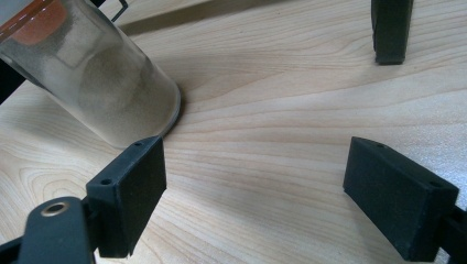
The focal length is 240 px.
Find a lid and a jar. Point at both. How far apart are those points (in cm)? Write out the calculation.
Lid: pixel (41, 12), depth ≈ 13.1 cm
Jar: pixel (65, 46), depth ≈ 14.5 cm
Gap across the image ≈ 1.4 cm
Depth gap = 14.5 - 13.1 = 1.4 cm
Distance = sqrt(gap across the image^2 + depth gap^2) = sqrt(1.4^2 + 1.4^2) = 2.0 cm
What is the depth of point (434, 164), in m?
0.109
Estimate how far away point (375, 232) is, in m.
0.104
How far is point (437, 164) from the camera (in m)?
0.109
